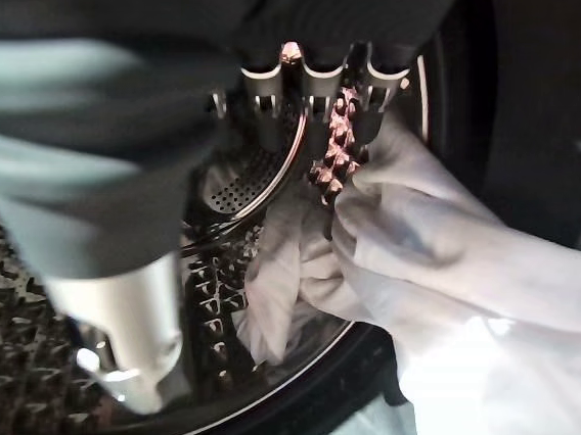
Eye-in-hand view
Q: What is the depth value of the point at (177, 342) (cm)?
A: About 8.5 cm.
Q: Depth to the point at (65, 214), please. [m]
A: About 0.053 m.
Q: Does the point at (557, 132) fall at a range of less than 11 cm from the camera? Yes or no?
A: No.
